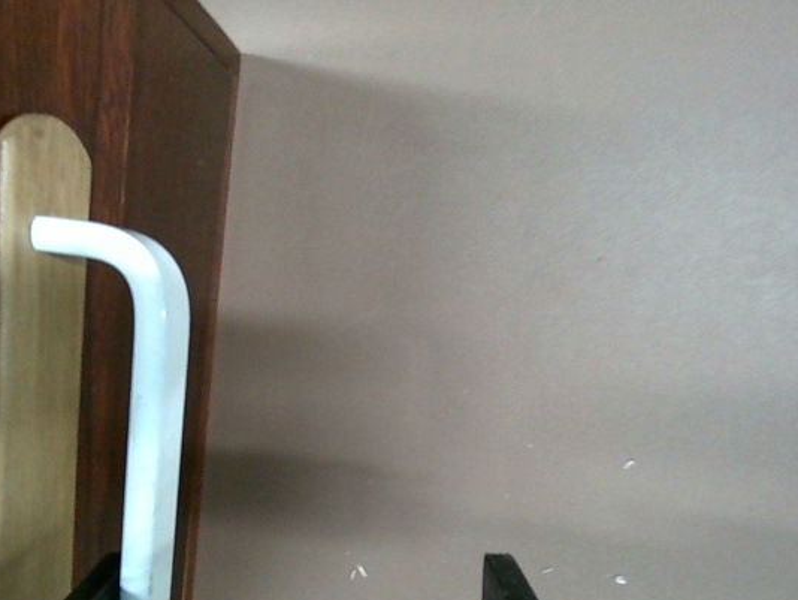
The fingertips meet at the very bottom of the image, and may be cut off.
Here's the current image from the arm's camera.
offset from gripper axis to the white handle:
left: 3.4 centimetres; up: 8.7 centimetres
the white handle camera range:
12.6 centimetres
